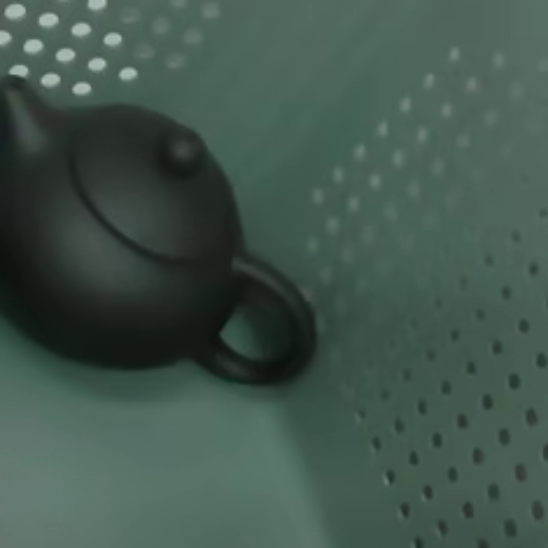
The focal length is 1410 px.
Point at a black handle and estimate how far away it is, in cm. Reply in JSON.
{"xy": [260, 278], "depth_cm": 38.8}
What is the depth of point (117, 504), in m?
0.364
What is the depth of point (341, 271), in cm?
39.9
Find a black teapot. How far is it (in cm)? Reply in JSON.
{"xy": [115, 260], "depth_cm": 36.1}
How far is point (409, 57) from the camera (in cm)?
37.7
